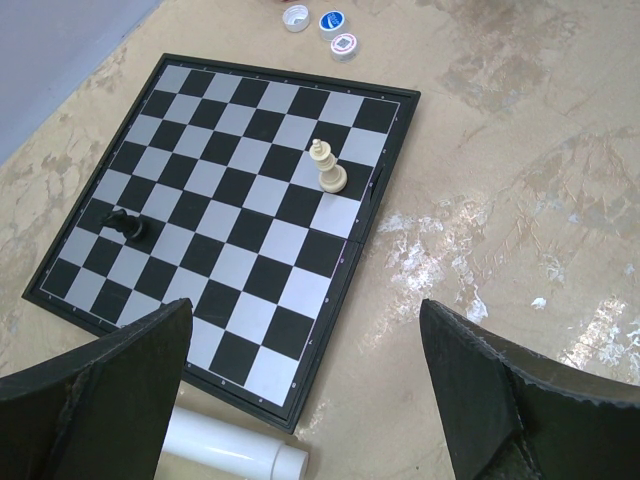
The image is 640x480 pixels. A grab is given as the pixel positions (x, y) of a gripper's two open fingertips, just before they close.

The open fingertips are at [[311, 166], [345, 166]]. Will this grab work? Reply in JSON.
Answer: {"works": true}

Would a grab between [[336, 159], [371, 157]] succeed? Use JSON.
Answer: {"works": false, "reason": "finger_hits_object"}

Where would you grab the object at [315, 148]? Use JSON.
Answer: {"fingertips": [[308, 179], [349, 160]]}

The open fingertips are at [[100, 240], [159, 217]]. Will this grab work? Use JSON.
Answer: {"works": true}

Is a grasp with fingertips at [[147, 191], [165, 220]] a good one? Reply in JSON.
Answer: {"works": false, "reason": "misses"}

